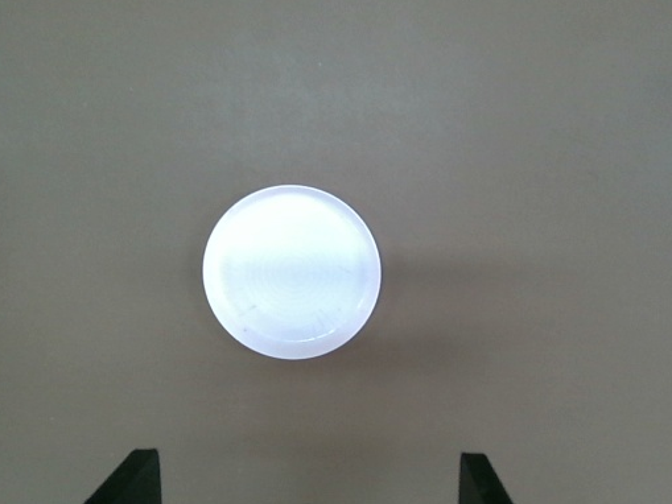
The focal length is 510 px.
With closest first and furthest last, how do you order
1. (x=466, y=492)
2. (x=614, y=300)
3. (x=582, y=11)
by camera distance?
1. (x=466, y=492)
2. (x=582, y=11)
3. (x=614, y=300)

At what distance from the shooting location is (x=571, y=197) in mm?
538

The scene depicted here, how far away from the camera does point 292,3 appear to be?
1.688 ft

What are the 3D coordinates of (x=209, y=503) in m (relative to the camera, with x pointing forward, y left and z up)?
(0.588, 0.149, -0.297)

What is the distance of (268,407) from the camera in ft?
1.875

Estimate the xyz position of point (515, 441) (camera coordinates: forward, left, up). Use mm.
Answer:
(574, -208, -220)

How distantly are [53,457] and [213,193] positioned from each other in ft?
1.185

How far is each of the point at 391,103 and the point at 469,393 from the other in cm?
32.8

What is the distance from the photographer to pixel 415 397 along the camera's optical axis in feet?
1.865

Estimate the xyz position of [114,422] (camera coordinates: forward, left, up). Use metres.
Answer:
(0.576, 0.253, -0.195)

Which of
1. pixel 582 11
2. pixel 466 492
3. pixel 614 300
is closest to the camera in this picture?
pixel 466 492

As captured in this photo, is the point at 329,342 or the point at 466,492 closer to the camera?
the point at 466,492

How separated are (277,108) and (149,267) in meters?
0.216

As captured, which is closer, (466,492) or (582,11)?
(466,492)

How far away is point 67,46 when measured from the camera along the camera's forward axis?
0.522 metres

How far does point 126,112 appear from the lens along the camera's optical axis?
20.88 inches

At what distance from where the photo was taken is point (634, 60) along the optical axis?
0.518 meters

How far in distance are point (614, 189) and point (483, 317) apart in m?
0.193

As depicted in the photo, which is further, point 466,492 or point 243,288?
point 243,288

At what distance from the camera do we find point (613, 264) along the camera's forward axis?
54.7 cm

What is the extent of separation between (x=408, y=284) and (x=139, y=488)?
440 mm

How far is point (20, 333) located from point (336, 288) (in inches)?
13.83

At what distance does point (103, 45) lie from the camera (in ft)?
1.711
